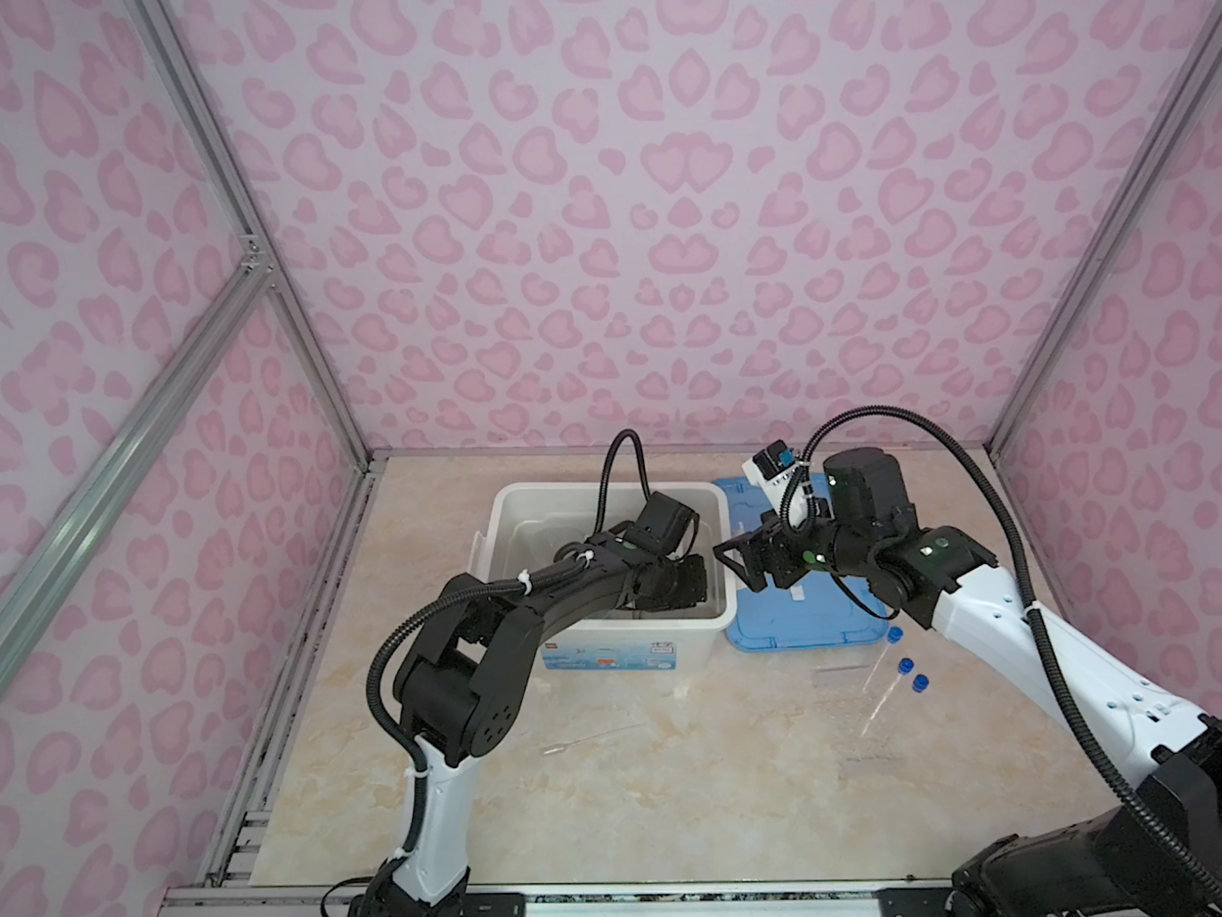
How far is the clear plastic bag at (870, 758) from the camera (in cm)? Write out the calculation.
True span ≈ 9.8 cm
Edges: (833, 758), (907, 758)
Span in pixels = 907 - 833 = 74 px
Focal length ≈ 670 px
Depth = focal length * true span / span in pixels = 670 * 9.8 / 74 = 88.7 cm
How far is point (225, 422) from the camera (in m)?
0.899
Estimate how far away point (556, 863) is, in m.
0.799
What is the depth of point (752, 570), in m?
0.710
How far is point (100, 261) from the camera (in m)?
0.692
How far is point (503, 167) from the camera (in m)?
0.891
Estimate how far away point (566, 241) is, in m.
0.968
